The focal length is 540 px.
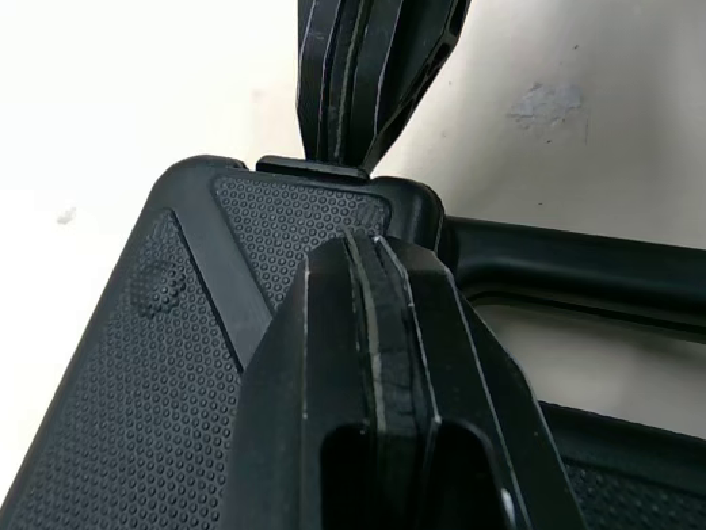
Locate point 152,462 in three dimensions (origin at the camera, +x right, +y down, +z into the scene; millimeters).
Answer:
(-36, 35, 94)

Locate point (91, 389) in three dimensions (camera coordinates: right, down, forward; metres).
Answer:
(-0.050, 0.024, 0.101)

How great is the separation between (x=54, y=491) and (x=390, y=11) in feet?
0.373

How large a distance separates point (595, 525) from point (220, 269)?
0.252 feet

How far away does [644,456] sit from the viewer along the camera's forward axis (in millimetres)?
87

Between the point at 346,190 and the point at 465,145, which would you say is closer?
the point at 346,190

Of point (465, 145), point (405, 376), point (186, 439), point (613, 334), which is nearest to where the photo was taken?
point (405, 376)

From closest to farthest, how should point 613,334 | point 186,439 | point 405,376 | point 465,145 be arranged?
1. point 405,376
2. point 186,439
3. point 613,334
4. point 465,145

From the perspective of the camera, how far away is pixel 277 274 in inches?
3.97

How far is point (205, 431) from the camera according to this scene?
0.093 meters

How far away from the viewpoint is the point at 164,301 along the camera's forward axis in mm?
103

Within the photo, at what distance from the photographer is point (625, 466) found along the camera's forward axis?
8.7cm

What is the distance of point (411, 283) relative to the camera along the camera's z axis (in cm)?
7.1

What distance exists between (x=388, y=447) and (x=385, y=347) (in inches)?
0.45

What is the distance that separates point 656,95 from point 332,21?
127 mm

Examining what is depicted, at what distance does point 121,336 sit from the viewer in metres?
0.103

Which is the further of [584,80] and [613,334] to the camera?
[584,80]

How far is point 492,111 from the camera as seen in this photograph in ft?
0.635

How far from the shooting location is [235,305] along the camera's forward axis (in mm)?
98

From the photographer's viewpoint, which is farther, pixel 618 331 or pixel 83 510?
pixel 618 331

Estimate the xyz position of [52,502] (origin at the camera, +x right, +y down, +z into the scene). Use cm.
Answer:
(-5.4, 4.3, 9.4)

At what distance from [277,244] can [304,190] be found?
1.3 cm

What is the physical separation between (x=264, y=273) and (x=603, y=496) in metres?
0.068
